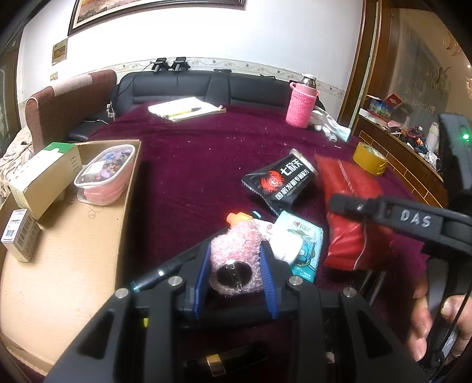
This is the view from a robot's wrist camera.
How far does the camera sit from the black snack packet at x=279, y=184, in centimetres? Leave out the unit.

21.4

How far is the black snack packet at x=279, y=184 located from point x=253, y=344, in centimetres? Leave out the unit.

17.2

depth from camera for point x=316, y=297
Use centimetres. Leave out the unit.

6.3

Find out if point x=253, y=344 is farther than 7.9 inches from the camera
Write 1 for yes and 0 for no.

0

